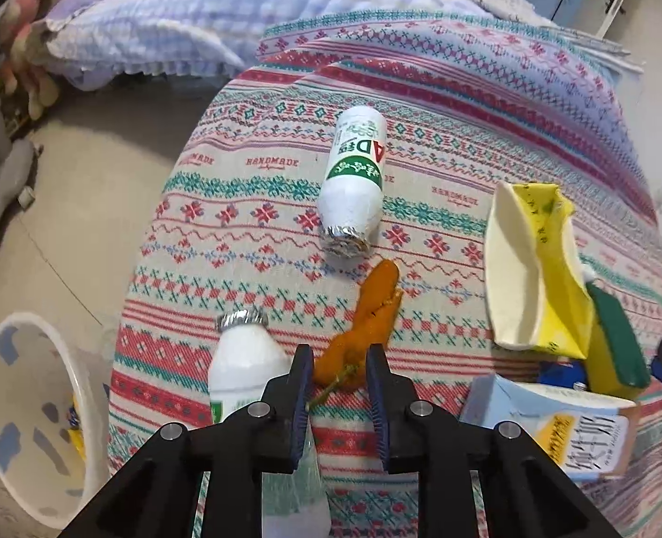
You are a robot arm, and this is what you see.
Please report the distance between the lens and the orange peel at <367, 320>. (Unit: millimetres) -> It's 143 millimetres away.
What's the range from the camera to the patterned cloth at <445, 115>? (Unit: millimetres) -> Around 248 millimetres.
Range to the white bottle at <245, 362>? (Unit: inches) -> Estimated at 4 inches.
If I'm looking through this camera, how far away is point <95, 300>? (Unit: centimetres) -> Approximately 44 centimetres.
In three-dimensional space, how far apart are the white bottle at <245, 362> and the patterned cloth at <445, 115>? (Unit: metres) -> approx 0.28 metres
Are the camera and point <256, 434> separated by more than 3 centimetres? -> Yes
